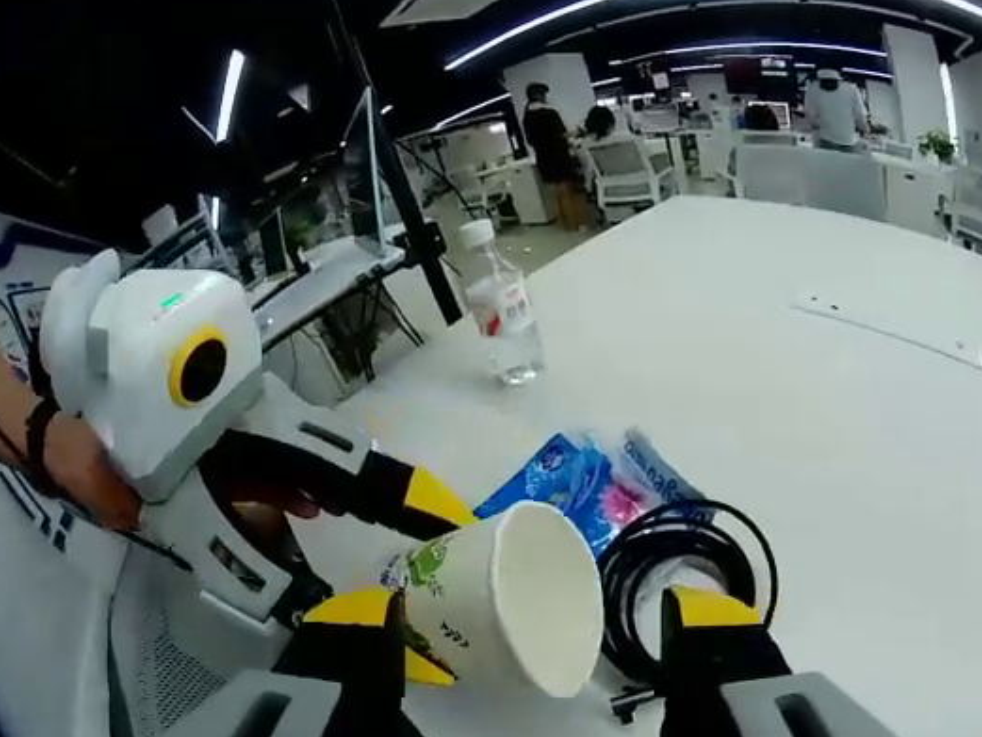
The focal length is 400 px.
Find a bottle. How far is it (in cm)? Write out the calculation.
Position in the image: (496, 294)
Endpoints: (469, 309), (526, 295)
Apparent size = √((526 - 469)² + (309 - 295)²) = 59 px
True size ≈ 5.7 cm
Depth = focal length · true size / apparent size = 400 · 5.7 / 59 = 38.6 cm
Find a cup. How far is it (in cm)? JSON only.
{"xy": [506, 600], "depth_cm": 10.6}
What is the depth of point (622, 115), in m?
2.27
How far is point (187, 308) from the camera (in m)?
0.08
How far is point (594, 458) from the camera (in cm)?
25.8
